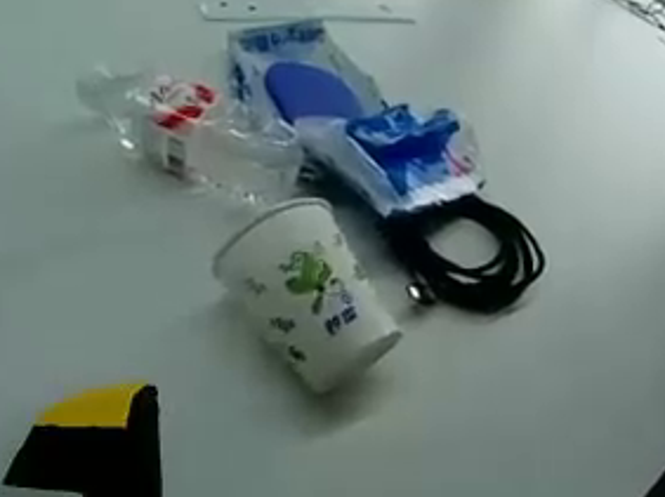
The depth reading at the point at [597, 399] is 27.9 cm.
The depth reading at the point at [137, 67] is 40.7 cm.
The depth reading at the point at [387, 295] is 30.7 cm.
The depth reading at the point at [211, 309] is 27.5 cm.
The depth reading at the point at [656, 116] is 62.2 cm.
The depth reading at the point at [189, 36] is 46.0 cm.
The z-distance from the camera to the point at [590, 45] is 76.7 cm.
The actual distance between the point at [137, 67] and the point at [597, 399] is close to 45.2 cm.
